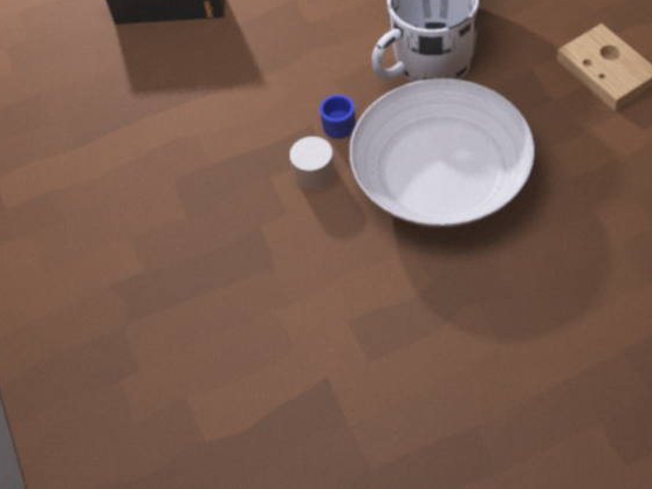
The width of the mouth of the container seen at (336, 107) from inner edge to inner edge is 2.6 centimetres.
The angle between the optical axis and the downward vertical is 33 deg.
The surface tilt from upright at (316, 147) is 90 deg.
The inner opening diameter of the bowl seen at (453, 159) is 15.4 centimetres.
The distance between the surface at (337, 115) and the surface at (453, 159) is 12.0 centimetres.
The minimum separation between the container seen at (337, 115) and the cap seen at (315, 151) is 2.3 centimetres.
